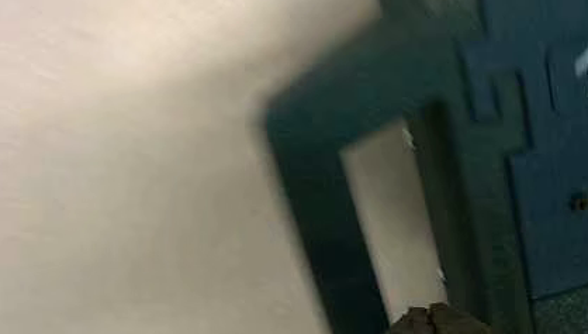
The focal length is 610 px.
Judging by eye, the spot at pixel (343, 207) is 0.135 m from the camera.
Of the spot at pixel (577, 161) and the spot at pixel (213, 119), the one in front from the camera's view is the spot at pixel (577, 161).
The actual distance between the spot at pixel (44, 50) and the spot at pixel (213, 119) is close to 0.054 m.
